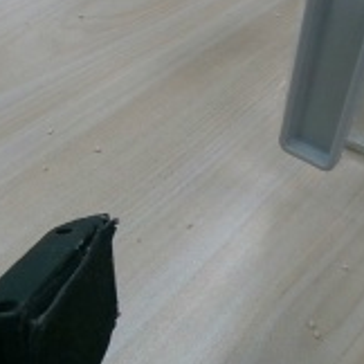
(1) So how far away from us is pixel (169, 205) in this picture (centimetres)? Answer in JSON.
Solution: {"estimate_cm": 18.3}
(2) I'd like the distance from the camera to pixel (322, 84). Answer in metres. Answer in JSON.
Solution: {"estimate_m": 0.147}
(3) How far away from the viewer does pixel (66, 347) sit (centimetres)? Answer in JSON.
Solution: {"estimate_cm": 7.7}
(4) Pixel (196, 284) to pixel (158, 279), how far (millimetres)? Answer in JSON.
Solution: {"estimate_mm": 13}
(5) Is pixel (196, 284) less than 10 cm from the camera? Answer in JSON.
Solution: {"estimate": false}
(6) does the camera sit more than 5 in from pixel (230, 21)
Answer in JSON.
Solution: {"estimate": true}
